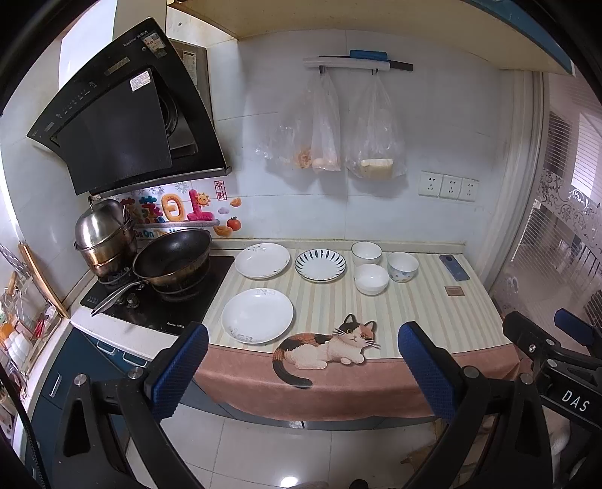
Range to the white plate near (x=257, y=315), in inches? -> roughly 26.3 in
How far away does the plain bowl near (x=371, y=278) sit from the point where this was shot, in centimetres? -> roughly 75.3 cm
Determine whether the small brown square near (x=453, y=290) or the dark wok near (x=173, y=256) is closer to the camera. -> the small brown square
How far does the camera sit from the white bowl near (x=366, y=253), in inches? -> roughly 33.0 in
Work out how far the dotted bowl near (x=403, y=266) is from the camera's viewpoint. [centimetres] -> roughly 77.6 cm
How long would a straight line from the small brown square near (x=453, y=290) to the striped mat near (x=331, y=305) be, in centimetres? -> roughly 45.0 cm
